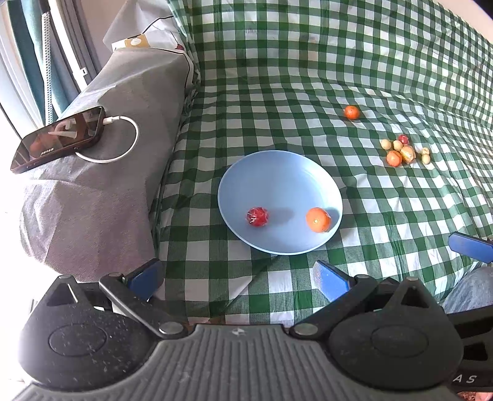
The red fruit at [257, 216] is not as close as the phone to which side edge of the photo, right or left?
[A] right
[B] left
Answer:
B
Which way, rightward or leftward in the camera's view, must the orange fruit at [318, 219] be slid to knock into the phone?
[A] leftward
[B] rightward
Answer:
A
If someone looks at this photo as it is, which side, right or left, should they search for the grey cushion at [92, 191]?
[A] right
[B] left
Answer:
B
